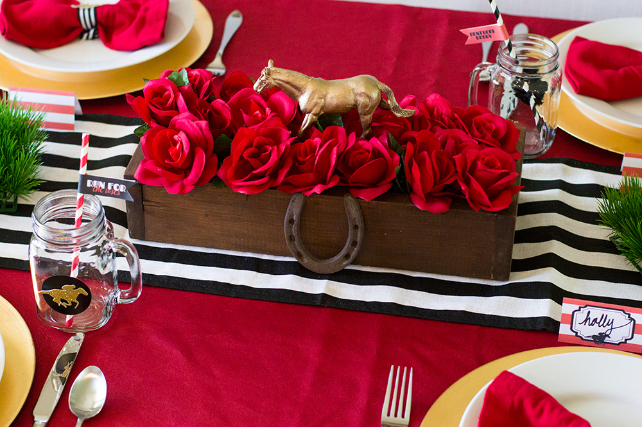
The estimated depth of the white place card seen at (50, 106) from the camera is 1.179 m.
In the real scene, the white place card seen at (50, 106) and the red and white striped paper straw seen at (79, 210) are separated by 0.306 m, point to point.
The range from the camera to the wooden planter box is 1.002 m.
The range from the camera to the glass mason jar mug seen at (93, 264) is 0.940 m.
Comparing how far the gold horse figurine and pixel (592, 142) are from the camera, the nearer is the gold horse figurine.
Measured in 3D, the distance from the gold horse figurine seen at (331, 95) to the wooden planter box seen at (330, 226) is 0.138 m.
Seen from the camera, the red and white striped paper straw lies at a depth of 0.922 m.
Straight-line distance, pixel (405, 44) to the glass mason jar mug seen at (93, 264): 0.617 m.
